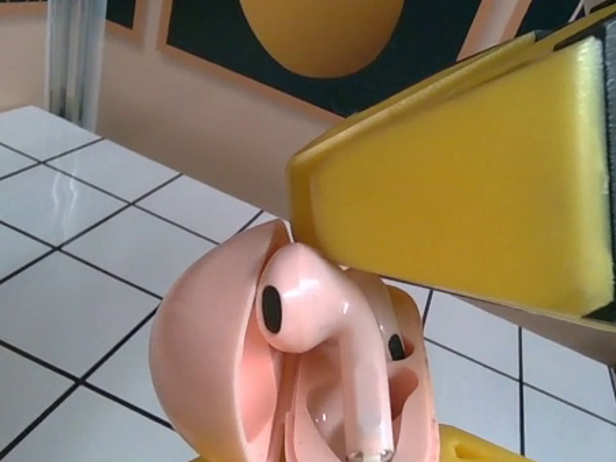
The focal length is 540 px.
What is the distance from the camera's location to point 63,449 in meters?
0.30

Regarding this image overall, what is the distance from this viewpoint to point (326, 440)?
0.234ft

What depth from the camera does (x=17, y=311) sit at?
37.7 cm

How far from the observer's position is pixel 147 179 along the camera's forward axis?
580 millimetres

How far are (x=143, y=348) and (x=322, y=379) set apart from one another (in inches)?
13.04

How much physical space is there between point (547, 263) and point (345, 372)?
0.03 metres

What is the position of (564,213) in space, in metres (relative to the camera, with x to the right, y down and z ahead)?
(0.030, -0.002, 0.062)

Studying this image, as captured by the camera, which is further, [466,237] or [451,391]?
[451,391]

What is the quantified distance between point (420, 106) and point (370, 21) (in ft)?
1.70

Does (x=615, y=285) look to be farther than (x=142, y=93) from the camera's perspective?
No

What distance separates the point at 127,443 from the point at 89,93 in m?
0.49

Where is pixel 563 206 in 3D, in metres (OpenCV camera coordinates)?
(0.030, -0.003, 0.062)

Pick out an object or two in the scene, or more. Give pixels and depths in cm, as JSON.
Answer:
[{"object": "pale pink earbud", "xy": [320, 307], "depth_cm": 7.3}]

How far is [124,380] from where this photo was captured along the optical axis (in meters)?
0.35

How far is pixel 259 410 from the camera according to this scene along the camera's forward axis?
68 mm

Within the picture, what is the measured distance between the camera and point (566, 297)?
0.207 ft

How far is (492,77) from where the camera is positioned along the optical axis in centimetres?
6.8

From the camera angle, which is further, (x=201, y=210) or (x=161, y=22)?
(x=161, y=22)
